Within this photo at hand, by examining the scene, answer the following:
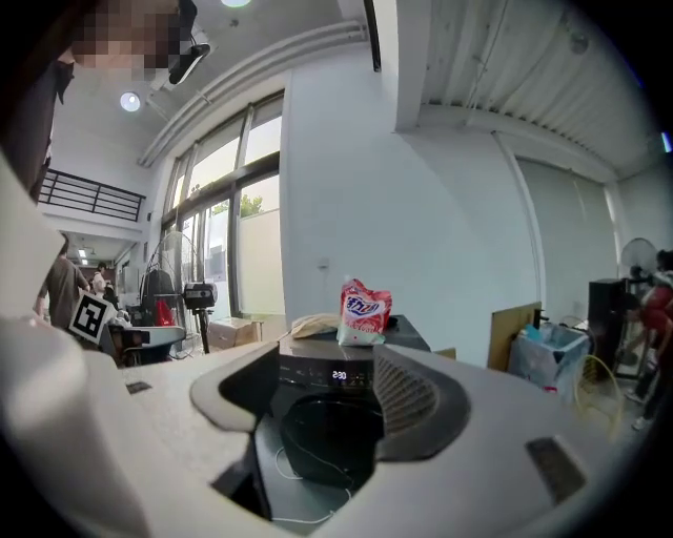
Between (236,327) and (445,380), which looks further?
(236,327)

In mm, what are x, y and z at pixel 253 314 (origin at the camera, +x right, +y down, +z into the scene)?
(-983, 590, 1847)

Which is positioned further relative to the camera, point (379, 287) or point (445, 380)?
point (379, 287)

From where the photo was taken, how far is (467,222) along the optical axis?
106.8cm

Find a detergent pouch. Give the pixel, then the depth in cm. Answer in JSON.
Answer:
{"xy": [365, 312], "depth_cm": 58.2}

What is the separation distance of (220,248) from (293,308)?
1626 millimetres

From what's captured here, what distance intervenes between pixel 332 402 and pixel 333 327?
1.081ft

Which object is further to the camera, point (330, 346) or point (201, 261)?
point (201, 261)

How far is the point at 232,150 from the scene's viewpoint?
6.995 ft

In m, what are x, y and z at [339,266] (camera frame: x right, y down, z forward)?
(0.057, -0.013, 1.285)

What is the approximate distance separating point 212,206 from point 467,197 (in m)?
3.358

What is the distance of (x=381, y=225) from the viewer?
1.222 m

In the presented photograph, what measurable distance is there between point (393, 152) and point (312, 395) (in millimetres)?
1788

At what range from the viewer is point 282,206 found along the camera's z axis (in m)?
1.424

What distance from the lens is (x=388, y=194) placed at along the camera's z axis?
3.986 ft

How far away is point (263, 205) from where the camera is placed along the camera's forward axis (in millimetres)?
1911

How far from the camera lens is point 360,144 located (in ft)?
4.190

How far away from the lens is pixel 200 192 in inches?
85.58
